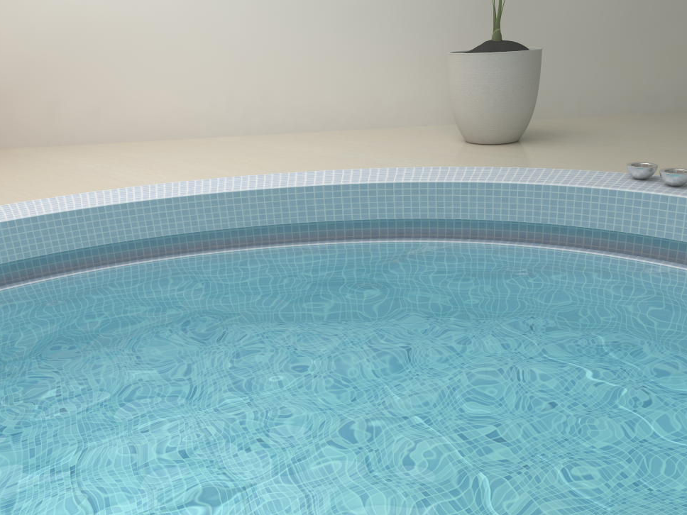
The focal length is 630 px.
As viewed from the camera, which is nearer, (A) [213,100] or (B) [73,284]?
(B) [73,284]

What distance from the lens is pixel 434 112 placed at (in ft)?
18.2

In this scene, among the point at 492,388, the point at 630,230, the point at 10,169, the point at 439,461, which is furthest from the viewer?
the point at 10,169

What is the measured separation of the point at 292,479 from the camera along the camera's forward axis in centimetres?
165

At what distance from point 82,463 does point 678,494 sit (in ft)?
5.10

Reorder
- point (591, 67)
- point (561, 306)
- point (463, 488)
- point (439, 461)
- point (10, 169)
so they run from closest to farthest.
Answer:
point (463, 488) → point (439, 461) → point (561, 306) → point (10, 169) → point (591, 67)

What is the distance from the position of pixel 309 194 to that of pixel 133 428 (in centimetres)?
173

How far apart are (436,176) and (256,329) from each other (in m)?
1.40

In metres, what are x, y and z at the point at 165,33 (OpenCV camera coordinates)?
(-1.50, -1.88, 5.31)

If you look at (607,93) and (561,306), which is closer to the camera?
(561,306)

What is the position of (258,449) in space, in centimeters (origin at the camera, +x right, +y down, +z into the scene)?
(-24, 54, 177)

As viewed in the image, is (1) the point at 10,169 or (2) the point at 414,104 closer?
(1) the point at 10,169

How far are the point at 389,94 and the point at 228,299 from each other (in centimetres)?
328

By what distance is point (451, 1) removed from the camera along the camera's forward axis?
5250 millimetres

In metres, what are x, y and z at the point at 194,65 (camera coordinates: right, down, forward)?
(-1.28, -1.64, 5.40)

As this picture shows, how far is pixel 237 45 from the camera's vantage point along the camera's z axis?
5349mm

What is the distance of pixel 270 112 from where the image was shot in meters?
5.54

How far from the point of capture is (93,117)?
5.54 metres

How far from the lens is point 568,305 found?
8.36ft

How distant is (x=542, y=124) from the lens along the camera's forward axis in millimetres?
5329

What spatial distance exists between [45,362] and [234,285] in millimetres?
895

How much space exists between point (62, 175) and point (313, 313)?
2621 mm

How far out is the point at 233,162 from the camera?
4446 millimetres
